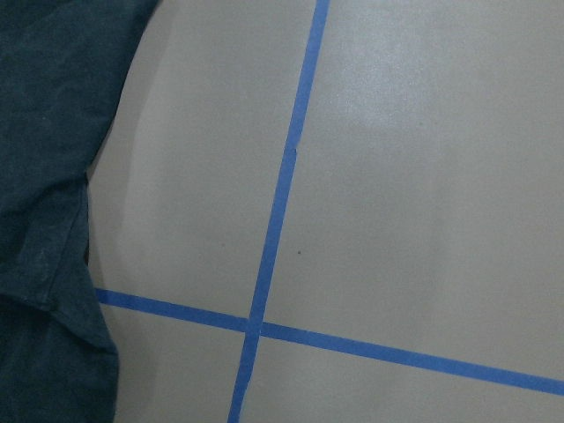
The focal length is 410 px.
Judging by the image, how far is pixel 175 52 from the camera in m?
0.309

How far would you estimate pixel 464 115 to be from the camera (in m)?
0.302

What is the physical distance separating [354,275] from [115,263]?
0.172 metres

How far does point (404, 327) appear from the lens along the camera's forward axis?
28.5 cm

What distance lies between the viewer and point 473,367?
282 millimetres

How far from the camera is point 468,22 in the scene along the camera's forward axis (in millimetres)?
310

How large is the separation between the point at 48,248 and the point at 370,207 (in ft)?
0.732

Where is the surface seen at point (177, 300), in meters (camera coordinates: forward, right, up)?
(0.289, -0.075, -0.064)

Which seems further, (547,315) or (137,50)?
(137,50)

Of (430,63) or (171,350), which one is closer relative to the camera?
(171,350)

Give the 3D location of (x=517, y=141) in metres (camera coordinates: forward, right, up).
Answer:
(0.300, 0.173, 0.051)

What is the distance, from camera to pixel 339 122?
0.989ft

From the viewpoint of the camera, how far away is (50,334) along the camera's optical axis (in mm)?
279

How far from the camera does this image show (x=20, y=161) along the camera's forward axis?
28.6 cm

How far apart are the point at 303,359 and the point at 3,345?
0.688 feet

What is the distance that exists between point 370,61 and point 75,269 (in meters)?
0.257

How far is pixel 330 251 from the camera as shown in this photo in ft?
0.956

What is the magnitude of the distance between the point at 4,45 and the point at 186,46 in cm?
14.3

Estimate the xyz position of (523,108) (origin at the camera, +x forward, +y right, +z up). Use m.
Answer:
(0.302, 0.178, 0.075)

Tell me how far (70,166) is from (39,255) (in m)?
0.063

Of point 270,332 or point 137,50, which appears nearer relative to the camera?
point 270,332
